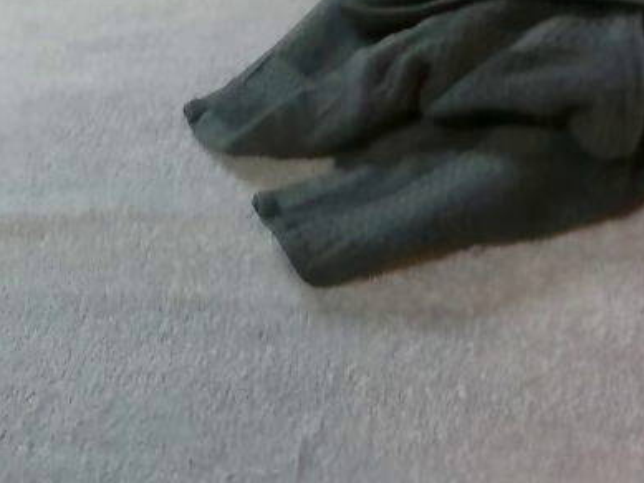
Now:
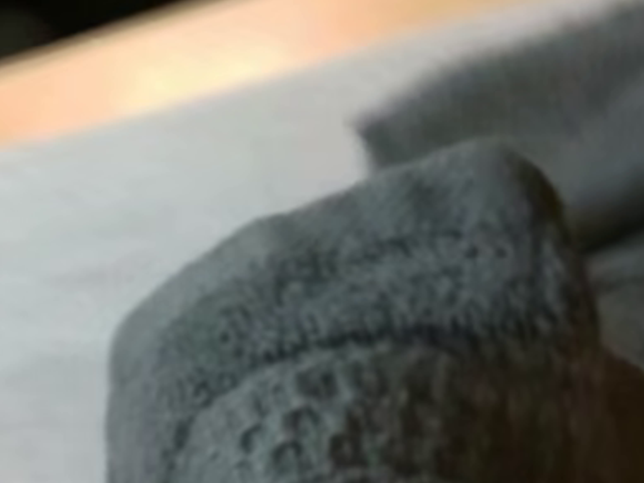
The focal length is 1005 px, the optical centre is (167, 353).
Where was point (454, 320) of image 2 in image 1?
out of view
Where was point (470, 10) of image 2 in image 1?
out of view
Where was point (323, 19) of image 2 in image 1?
out of view
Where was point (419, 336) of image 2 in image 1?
out of view
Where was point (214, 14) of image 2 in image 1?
out of view
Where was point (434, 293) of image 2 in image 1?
out of view
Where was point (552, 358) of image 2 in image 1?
out of view
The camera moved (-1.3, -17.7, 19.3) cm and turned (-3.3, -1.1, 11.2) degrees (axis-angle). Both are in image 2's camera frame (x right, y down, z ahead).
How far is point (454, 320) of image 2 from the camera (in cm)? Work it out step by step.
Match in image 1: out of view, so can't triangulate
Depth by eye ≈ 10.9 cm
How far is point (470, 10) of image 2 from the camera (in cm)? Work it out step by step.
Match in image 1: out of view, so can't triangulate
Depth by eye ≈ 38.7 cm
